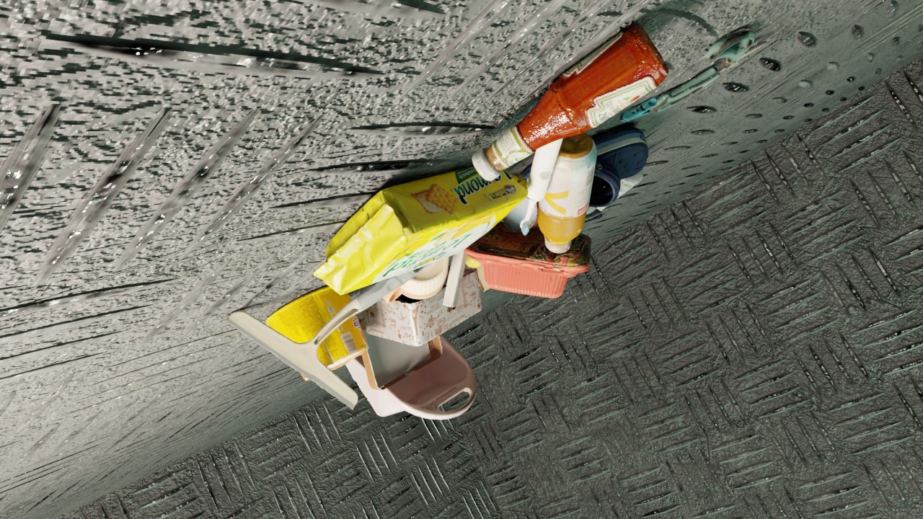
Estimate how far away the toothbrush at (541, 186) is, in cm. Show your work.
Opposite edges: (551, 141), (523, 234)
Real span parallel to the image plane ≈ 11.8 cm
Span in the image = √((551 - 523)² + (234 - 141)²) = 97 px
Focal length ≈ 660 px
Depth = focal length · real span / span in the image = 660 · 11.8 / 97 = 80.3 cm
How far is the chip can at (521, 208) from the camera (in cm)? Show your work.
Opposite edges: (508, 228), (599, 210)
Real span parallel to the image plane ≈ 15.0 cm
Span in the image = √((599 - 508)² + (228 - 210)²) = 93 px
Depth = focal length · real span / span in the image = 660 · 15.0 / 93 = 106.5 cm
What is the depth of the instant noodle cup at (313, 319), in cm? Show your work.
Opposite edges: (280, 334), (349, 296)
Real span parallel to the image plane ≈ 12.2 cm
Span in the image = √((349 - 280)² + (334 - 296)²) = 79 px
Depth = focal length · real span / span in the image = 660 · 12.2 / 79 = 101.9 cm
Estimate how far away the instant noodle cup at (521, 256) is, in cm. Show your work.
Opposite edges: (465, 250), (589, 268)
Real span parallel to the image plane ≈ 19.2 cm
Span in the image = √((589 - 465)² + (268 - 250)²) = 125 px
Depth = focal length · real span / span in the image = 660 · 19.2 / 125 = 101.4 cm
